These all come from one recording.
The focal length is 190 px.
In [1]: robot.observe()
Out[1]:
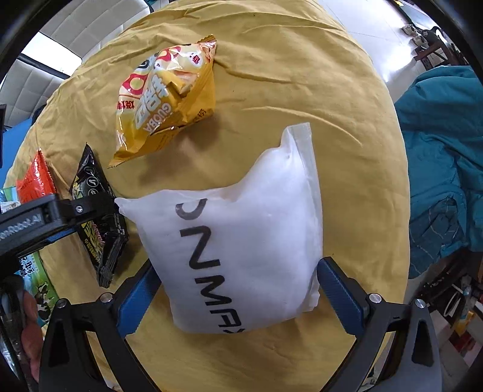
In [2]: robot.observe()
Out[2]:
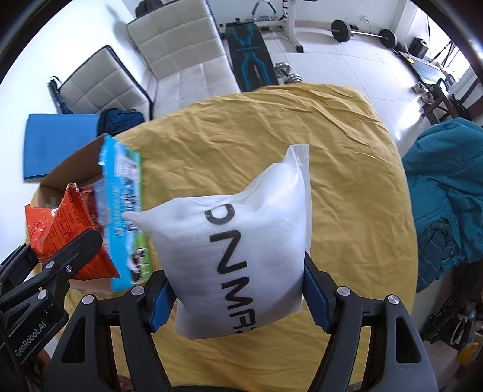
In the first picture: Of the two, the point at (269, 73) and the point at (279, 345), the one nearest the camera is the point at (269, 73).
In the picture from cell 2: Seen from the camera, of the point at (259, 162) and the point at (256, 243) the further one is the point at (259, 162).
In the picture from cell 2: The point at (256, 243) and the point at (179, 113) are 36 cm apart.
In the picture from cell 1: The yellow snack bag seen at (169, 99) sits 8 cm from the camera.
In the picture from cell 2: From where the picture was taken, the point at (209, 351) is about 27 cm away.
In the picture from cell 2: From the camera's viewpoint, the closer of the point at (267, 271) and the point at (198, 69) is the point at (267, 271).
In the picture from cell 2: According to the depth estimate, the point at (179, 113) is 34 cm from the camera.
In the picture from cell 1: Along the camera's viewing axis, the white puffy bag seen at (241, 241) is 8 cm out.
